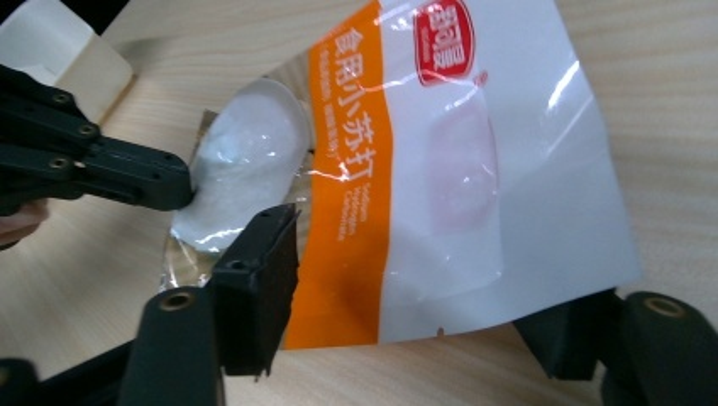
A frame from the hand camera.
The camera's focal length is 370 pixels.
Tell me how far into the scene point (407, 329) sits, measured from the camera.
9 cm
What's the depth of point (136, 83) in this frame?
39 cm
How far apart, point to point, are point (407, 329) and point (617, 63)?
12 cm
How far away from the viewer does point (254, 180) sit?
16 cm
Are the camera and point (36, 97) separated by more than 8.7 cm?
Yes
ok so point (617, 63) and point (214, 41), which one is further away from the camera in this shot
Point (214, 41)
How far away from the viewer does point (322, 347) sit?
10 cm
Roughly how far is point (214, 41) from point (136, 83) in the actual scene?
12 cm
